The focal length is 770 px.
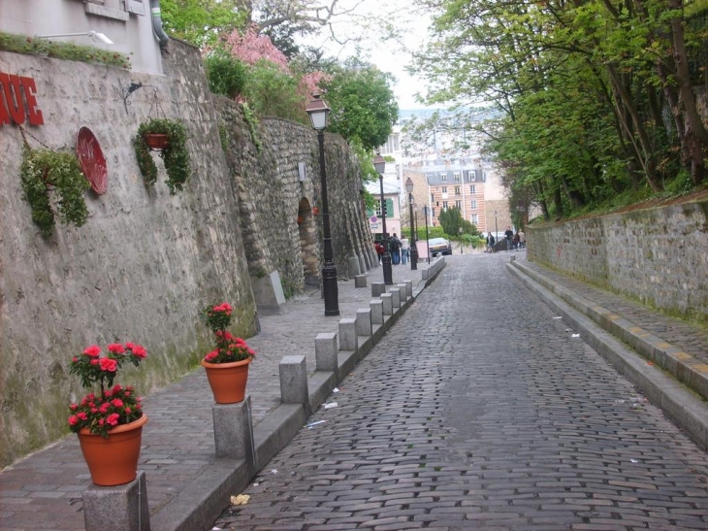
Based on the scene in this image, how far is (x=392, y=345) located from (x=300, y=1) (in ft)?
74.4

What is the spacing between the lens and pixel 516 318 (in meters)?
15.0

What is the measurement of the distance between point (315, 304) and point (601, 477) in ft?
46.3

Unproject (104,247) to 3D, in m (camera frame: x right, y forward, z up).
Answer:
(-2.65, 8.21, 0.20)

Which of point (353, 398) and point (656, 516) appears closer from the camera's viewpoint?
point (656, 516)

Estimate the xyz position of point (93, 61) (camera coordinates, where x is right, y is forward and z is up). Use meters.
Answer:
(-2.91, 8.65, 2.27)

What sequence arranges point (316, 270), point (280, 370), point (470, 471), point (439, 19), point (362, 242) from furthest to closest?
point (362, 242), point (316, 270), point (439, 19), point (280, 370), point (470, 471)

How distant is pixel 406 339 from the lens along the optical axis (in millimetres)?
12891

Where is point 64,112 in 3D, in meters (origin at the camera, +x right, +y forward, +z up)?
(-2.91, 7.78, 1.54)

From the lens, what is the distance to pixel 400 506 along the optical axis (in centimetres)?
473

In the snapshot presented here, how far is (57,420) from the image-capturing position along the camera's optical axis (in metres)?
6.49

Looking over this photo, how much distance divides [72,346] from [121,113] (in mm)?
3393

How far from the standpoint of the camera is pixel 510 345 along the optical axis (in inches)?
453

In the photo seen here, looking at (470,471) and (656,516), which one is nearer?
(656,516)

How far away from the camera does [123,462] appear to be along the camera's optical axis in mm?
3764

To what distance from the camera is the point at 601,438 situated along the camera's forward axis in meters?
6.16

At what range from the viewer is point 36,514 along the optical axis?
14.8ft

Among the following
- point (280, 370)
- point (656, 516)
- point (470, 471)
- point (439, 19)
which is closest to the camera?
point (656, 516)

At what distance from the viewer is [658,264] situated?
11.8m

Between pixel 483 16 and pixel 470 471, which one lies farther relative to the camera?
pixel 483 16

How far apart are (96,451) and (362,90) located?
34.8 metres

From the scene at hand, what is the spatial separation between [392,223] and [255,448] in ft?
226

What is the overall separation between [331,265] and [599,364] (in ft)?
24.9
